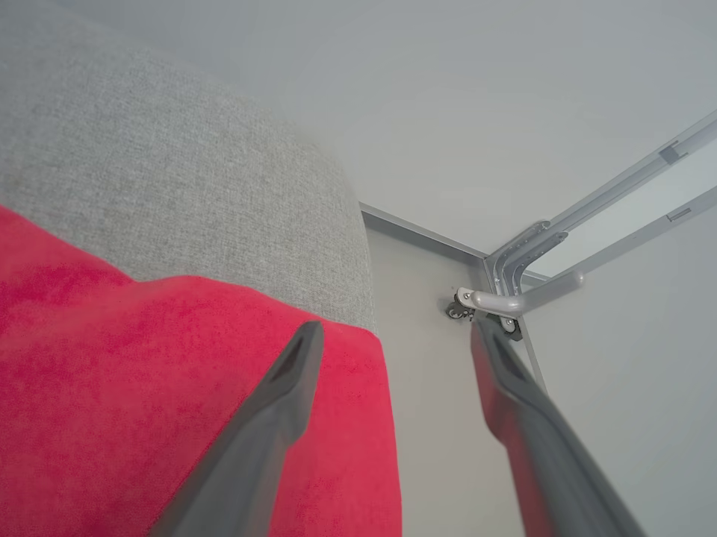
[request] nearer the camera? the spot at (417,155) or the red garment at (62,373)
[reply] Should be the red garment at (62,373).
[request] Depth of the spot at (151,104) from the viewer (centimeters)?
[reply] Approximately 20.1 centimeters.
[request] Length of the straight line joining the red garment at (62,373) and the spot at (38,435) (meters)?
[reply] My estimate is 0.015 meters.
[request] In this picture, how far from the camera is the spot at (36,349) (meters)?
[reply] Close to 0.096 meters.
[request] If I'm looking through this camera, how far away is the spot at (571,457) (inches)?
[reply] Maybe 2.2 inches.
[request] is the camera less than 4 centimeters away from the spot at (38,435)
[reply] No
